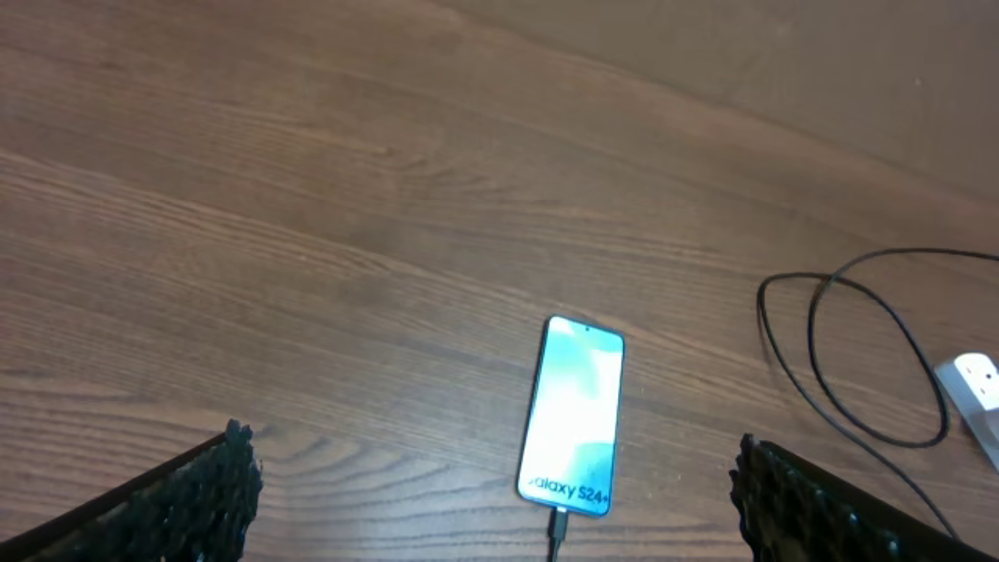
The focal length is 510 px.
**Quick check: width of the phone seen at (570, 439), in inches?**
2.9 inches.

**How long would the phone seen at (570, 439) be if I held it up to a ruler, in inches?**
6.1 inches.

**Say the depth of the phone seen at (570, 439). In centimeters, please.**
41.0 centimeters.

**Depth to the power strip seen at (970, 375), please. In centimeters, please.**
53.3 centimeters.

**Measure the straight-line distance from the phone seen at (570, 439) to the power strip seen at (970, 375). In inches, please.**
18.1 inches.

